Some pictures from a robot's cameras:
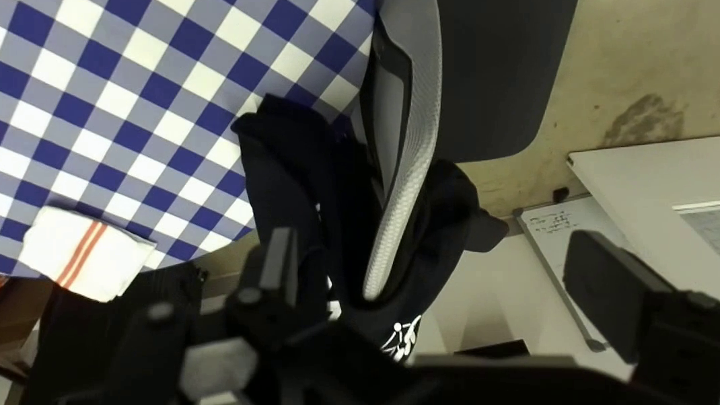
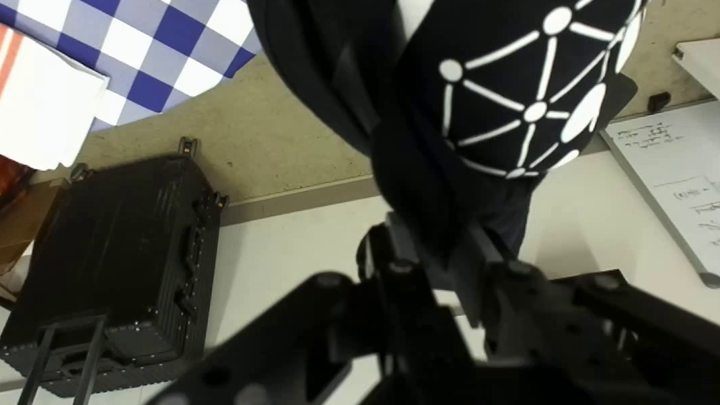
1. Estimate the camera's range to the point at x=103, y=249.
approximately 1.20 m
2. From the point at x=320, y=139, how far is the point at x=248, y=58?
approximately 0.95 m
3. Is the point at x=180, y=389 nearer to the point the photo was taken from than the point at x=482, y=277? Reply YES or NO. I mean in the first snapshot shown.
YES
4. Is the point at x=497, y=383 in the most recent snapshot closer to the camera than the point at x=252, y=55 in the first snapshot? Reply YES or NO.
YES
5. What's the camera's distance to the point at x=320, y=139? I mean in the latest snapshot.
approximately 1.47 m
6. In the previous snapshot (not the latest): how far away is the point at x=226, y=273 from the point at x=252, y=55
approximately 1.49 m
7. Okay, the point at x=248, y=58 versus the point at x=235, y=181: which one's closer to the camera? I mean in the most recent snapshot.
the point at x=248, y=58
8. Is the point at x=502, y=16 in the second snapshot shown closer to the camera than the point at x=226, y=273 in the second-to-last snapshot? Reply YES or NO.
YES
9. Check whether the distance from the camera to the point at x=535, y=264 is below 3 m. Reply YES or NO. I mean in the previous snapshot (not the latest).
YES
